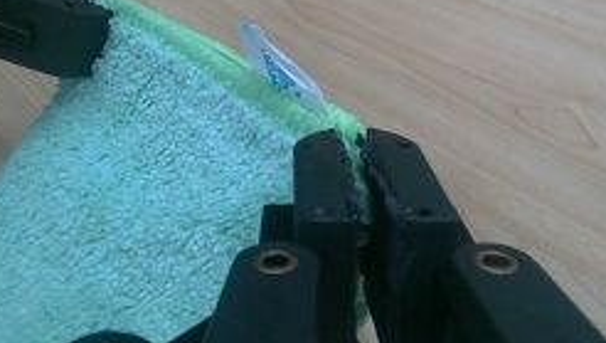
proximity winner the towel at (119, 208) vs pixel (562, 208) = the towel at (119, 208)
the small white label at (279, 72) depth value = 4.4 in
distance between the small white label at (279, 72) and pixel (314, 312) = 2.4 in
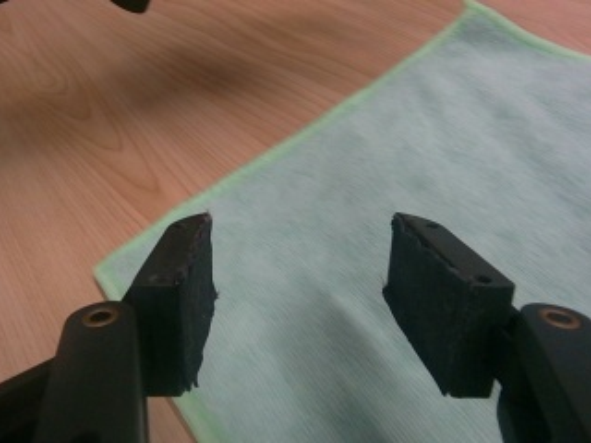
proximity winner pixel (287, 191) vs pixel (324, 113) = pixel (287, 191)
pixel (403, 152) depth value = 7.3 in
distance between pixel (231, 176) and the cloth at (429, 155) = 3.5 in
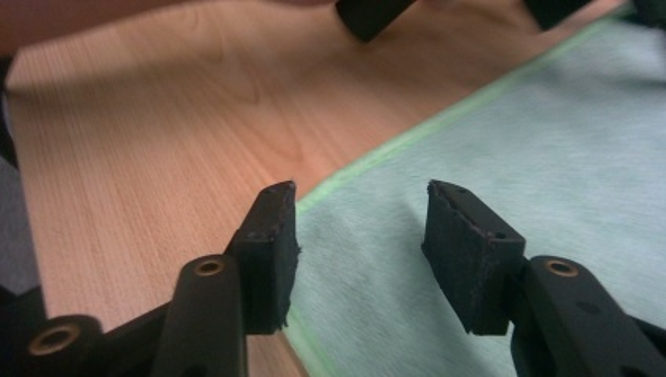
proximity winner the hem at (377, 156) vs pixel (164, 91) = the hem at (377, 156)
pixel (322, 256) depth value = 4.5 in
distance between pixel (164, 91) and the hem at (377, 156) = 4.4 in
